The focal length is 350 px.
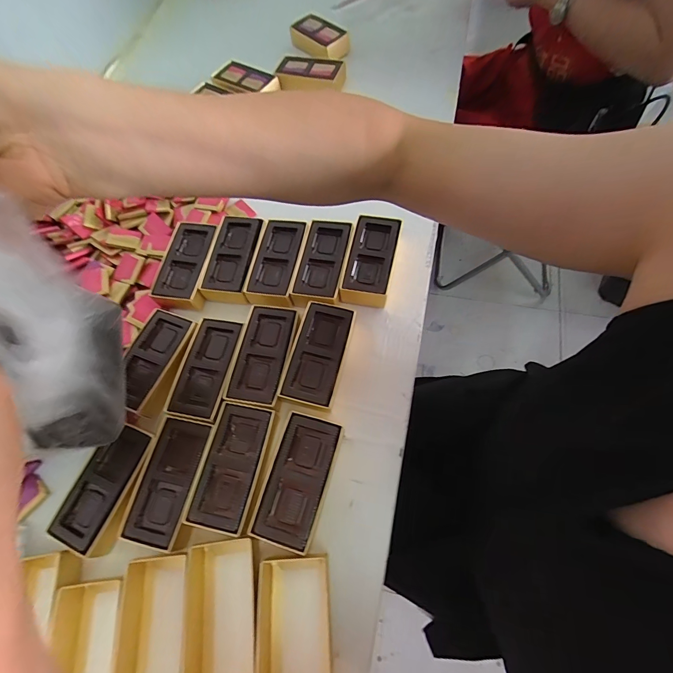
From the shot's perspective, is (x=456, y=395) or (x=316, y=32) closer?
(x=456, y=395)

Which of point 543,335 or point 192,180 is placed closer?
point 192,180

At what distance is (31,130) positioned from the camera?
16.0 centimetres

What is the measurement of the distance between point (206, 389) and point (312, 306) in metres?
0.147

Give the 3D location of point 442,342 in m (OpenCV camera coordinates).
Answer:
(0.350, 0.020, 1.157)

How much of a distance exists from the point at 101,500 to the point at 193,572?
116 mm

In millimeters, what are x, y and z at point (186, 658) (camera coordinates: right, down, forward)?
(-127, 272, 297)

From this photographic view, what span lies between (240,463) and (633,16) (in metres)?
0.849

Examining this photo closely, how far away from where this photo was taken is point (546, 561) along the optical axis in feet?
1.341

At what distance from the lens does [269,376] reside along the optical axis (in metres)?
0.376

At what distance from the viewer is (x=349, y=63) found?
2.226ft

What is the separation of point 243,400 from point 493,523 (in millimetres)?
359

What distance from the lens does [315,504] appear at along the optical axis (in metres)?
0.323

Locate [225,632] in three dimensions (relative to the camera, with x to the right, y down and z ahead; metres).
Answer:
(-0.099, 0.264, 0.313)

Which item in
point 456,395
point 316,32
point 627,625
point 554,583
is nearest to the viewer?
point 627,625

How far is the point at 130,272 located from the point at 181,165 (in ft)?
1.054

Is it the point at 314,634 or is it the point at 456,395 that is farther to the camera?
the point at 456,395

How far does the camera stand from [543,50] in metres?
0.679

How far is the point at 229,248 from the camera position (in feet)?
1.486

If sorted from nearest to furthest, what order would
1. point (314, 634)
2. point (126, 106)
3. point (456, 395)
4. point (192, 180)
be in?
1. point (126, 106)
2. point (192, 180)
3. point (314, 634)
4. point (456, 395)

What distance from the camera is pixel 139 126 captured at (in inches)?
7.24

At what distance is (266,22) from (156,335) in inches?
39.71

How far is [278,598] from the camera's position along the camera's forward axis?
31.4 cm
